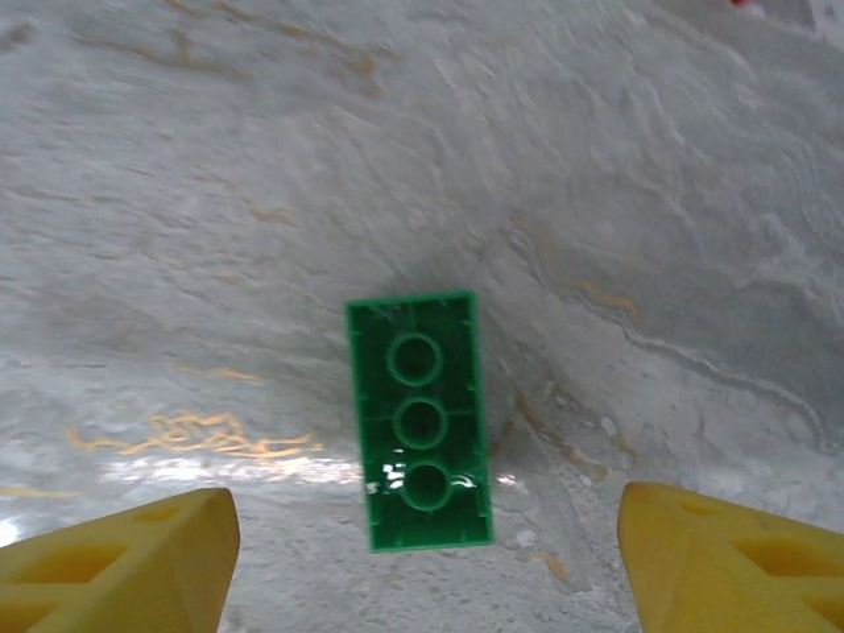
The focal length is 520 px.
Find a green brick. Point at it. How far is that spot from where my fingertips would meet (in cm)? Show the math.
Where the fingertips would meet: at (429, 512), depth ≈ 9.3 cm
Green brick: at (414, 343), depth ≈ 12.9 cm
Forward = object depth - fingertip depth = 12.9 - 9.3 = 3.6 cm
Right of the fingertips ≈ -0.3 cm
Down from the fingertips ≈ -2.9 cm
Total distance = √(forward² + right² + down²) = √(3.6² + (-0.3)² + (-2.9)²) = 4.6 cm
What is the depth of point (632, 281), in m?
0.14
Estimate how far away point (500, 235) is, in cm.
14.4
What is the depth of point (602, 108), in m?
0.14
